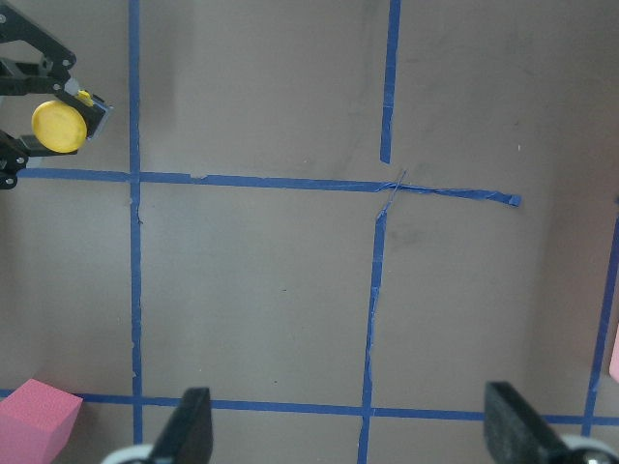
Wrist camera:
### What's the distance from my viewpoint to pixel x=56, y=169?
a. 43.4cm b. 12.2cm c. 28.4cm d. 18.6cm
a

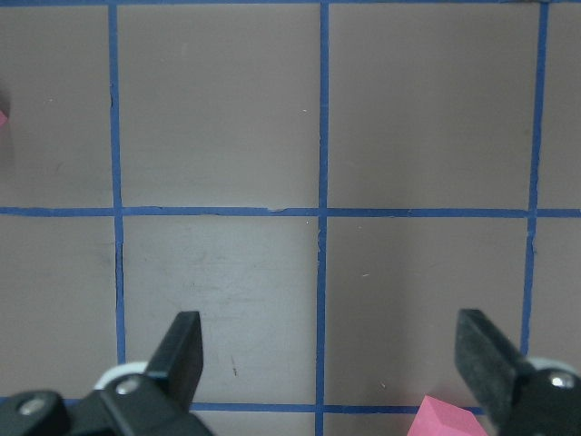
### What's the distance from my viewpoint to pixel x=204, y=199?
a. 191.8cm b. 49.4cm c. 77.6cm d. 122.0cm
b

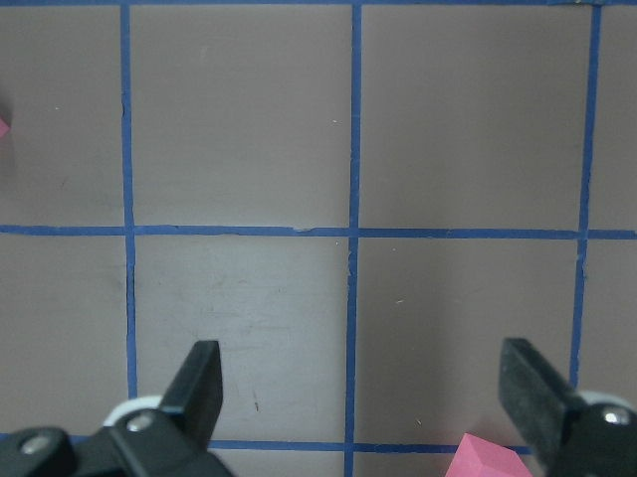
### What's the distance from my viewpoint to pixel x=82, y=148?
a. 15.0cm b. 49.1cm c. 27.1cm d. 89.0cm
b

